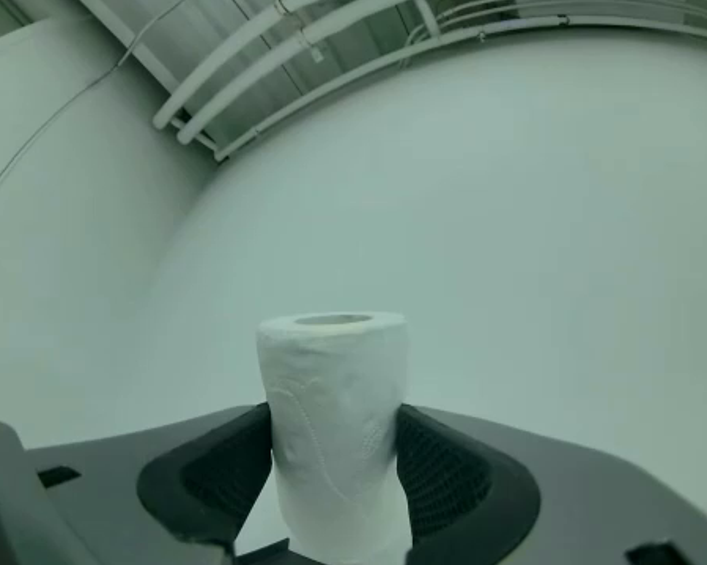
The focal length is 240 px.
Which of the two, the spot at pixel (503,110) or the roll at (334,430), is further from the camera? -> the spot at pixel (503,110)
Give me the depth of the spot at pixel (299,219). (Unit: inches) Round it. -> about 20 in
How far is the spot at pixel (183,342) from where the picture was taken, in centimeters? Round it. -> about 46 cm
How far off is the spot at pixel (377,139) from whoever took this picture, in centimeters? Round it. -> about 55 cm
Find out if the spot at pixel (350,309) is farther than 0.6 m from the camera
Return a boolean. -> false
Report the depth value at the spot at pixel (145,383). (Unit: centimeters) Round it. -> about 46 cm
